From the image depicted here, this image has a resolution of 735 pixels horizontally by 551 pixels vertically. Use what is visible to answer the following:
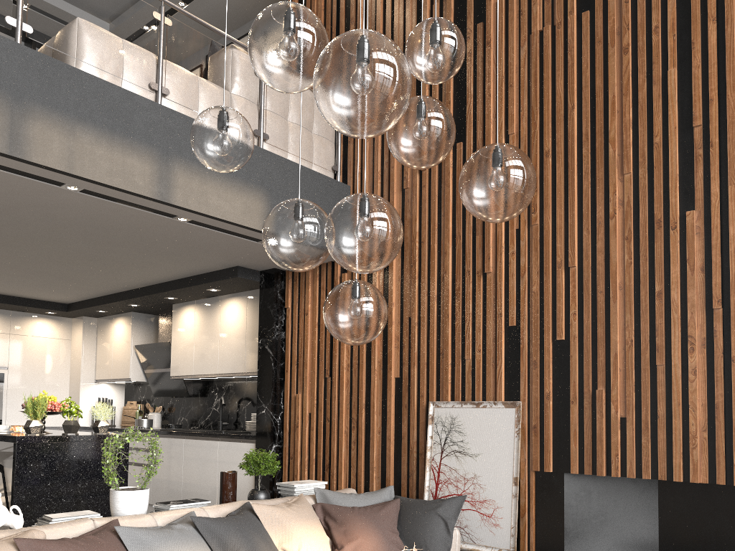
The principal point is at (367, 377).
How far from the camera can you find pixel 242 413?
22.2 ft

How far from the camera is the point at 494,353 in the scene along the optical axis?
4281 millimetres

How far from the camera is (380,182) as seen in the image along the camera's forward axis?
16.5ft

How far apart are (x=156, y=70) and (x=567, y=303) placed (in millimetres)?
2993

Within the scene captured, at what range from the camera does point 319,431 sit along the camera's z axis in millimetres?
5313

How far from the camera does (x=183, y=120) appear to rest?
13.1 feet

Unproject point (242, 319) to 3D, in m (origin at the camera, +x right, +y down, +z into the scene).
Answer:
(-1.23, -0.57, 6.18)

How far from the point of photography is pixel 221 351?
637 centimetres

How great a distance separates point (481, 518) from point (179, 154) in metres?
3.06

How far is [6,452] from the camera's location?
5.51 meters

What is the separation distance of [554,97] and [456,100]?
79cm

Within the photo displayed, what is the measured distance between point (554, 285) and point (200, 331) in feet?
12.9

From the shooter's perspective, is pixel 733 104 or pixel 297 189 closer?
pixel 733 104

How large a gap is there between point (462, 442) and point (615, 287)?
55.8 inches

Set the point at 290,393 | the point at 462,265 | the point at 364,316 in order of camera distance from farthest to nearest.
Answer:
the point at 290,393, the point at 462,265, the point at 364,316

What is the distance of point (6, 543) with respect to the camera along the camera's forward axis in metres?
2.61

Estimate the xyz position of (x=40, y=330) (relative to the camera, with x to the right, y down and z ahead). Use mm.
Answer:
(-4088, -592, 7855)

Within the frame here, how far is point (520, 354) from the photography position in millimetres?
4173

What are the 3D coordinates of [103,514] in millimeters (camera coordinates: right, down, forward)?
(-2168, 1121, 5163)

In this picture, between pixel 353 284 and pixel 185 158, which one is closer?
pixel 353 284

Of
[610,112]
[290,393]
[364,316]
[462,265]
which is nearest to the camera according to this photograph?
[364,316]

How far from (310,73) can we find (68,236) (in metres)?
3.68

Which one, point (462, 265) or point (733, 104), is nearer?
point (733, 104)
